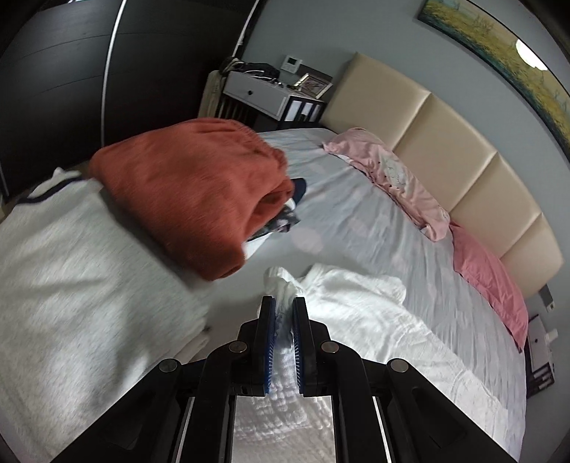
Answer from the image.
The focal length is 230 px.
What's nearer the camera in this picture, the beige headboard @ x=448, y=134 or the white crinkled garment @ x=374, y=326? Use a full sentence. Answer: The nearer to the camera, of the beige headboard @ x=448, y=134 and the white crinkled garment @ x=374, y=326, is the white crinkled garment.
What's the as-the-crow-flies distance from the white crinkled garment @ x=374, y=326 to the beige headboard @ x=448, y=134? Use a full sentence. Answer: distance from the white crinkled garment @ x=374, y=326 to the beige headboard @ x=448, y=134 is roughly 1076 millimeters
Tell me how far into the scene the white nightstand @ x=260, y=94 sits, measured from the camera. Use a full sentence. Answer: The range from the camera to the white nightstand @ x=260, y=94 is 1007 millimeters.
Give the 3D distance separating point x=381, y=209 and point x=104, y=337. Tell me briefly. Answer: Straight-line distance, point x=381, y=209 to point x=104, y=337: 781 millimeters.
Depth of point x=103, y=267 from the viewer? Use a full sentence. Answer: In this image, the depth of point x=103, y=267 is roughly 147 millimeters.
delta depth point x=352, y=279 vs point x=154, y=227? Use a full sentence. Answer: Relative to the camera, point x=352, y=279 is deeper than point x=154, y=227 by 210 millimeters.
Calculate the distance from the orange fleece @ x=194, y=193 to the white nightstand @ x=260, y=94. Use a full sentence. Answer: The straight-line distance between the orange fleece @ x=194, y=193 and the white nightstand @ x=260, y=94 is 1040 millimeters.
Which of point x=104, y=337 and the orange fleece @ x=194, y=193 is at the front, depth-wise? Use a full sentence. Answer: Looking at point x=104, y=337 and the orange fleece @ x=194, y=193, what sits nearer the lens is point x=104, y=337.
